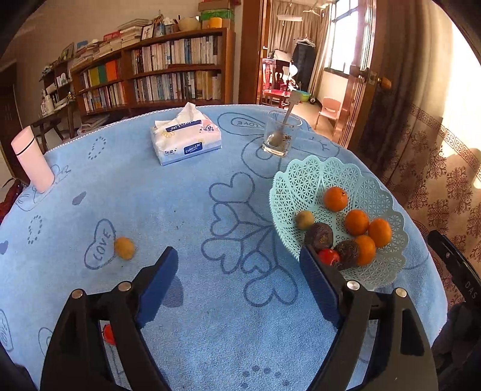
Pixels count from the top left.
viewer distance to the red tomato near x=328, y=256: 181 millimeters
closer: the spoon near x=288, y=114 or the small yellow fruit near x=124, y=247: the small yellow fruit
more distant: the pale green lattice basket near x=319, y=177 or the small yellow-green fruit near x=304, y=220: the pale green lattice basket
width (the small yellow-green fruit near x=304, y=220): 26 millimeters
